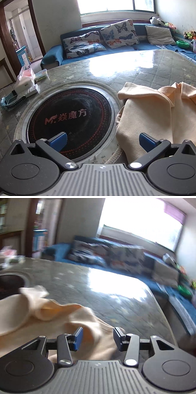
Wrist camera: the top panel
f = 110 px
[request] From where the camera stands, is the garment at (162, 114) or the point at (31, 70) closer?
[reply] the garment at (162, 114)
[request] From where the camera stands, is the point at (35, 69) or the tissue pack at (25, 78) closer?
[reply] the tissue pack at (25, 78)
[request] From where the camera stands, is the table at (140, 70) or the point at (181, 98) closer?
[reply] the point at (181, 98)
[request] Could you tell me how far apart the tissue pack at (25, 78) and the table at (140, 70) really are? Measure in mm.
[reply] 453 mm
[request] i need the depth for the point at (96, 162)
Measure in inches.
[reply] 7.0 in
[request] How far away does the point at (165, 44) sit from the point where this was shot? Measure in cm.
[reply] 167.4 cm
